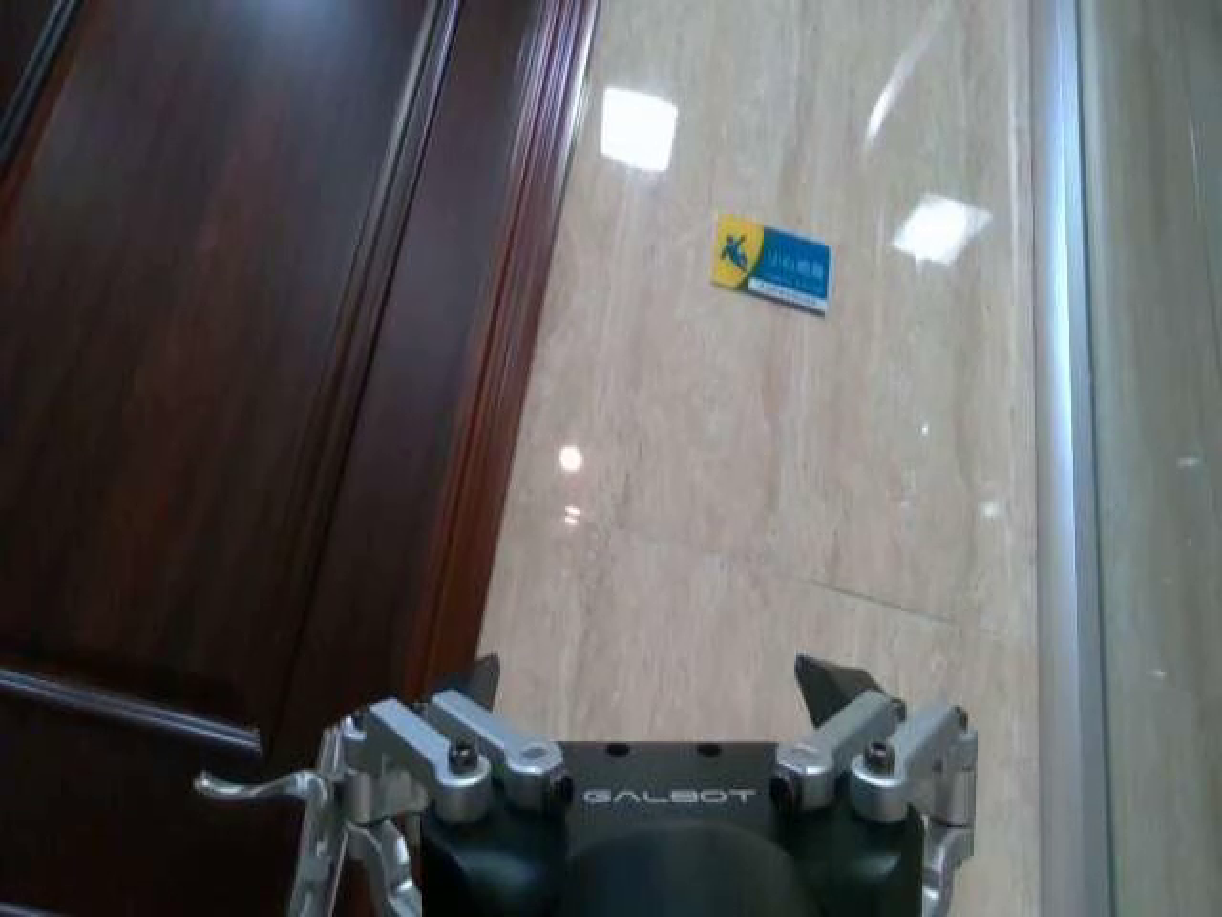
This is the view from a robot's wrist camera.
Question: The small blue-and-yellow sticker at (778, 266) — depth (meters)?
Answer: 0.646 m

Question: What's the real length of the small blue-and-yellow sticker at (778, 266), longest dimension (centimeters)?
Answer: 12.2 cm

